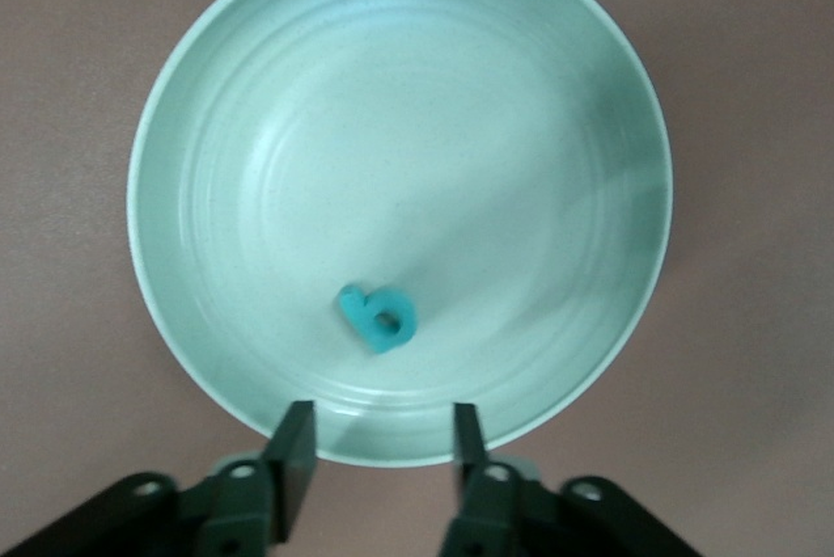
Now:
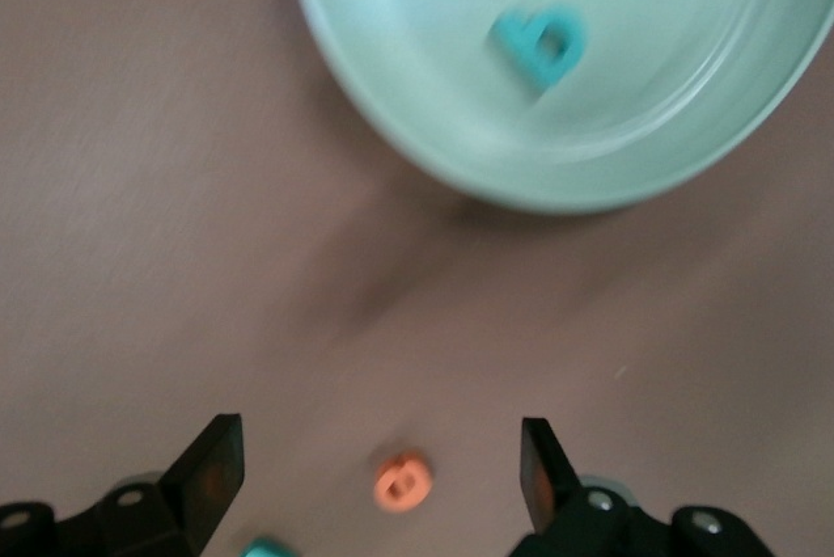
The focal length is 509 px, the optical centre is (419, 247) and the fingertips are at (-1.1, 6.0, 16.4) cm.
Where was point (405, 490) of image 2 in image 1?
out of view
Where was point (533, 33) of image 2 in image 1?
[370, 312]
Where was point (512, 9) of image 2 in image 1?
[354, 286]
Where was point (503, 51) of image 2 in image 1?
[345, 318]
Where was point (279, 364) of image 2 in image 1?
out of view
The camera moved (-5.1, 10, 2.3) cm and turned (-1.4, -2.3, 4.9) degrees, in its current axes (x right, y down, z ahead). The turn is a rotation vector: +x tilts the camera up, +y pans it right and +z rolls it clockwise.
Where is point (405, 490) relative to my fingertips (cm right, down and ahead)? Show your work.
In image 1: out of view, so can't triangulate
Depth: about 24.0 cm
Right of the camera = (x - centre x) * depth / focal length = (405 - 419) * 24.0 / 509 = -0.7 cm
Down from the camera = (y - centre y) * depth / focal length = (490 - 247) * 24.0 / 509 = 11.5 cm
Offset = (right, down, depth) - fingertips = (-0.7, 11.5, 24.0) - (-1.1, 6.0, 16.4) = (0.4, 5.5, 7.6) cm
If I closed now, would that point be between the fingertips? no
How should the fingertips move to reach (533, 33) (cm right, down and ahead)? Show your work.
In image 1: (370, 312)
Lens distortion: small
Without the rotation = (370, 312) rotated by (1.4, 2.3, -4.9) degrees = (396, 302)
Disparity in y = 302 - 33 = 269 px
Pixels from centre = 302 - 247 = 55 px
Depth = (focal length * move down - pixels from centre * move ahead) / disparity = (509 * 10 - 55 * 2.3) / 269 = (5090 - 126.5) / 269 = 4963.5 / 269 = 18.5 cm
Right of the camera = (x - centre x) * depth / focal length = (533 - 419) * 18.5 / 509 = 4.1 cm
Down from the camera = (y - centre y) * depth / focal length = (33 - 247) * 18.5 / 509 = -7.8 cm
Offset = (right, down, depth) - fingertips = (4.1, -7.8, 18.5) - (-1.1, 6.0, 16.4) = (5.2, -13.8, 2.1) cm
If I closed now, would that point be between the fingertips? no
